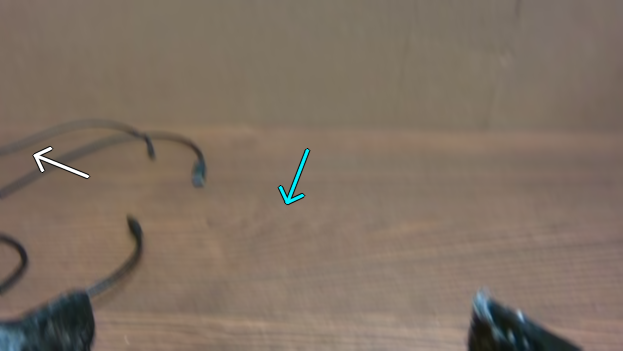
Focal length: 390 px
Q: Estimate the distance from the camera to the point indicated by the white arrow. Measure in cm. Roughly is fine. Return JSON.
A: {"value_cm": 51}
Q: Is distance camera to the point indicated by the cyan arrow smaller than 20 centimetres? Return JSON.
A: {"value": false}
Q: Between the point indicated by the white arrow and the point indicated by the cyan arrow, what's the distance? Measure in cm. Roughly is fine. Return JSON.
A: {"value_cm": 36}
